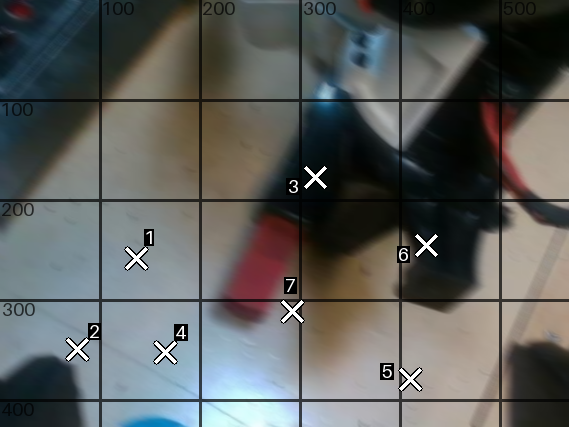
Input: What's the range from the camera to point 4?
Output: I'd estimate 29.8 cm.
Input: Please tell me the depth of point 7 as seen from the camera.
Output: 31.8 cm.
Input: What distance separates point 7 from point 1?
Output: I get 7.8 cm.
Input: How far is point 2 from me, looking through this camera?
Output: Close to 29.1 cm.
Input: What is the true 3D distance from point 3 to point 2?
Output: approx 13.1 cm
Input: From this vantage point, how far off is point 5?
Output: It's roughly 31.7 cm from the lens.
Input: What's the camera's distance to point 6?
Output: 21.8 cm, roughly.
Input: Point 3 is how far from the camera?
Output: Close to 31.0 cm.
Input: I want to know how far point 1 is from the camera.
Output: About 31.3 cm from the camera.
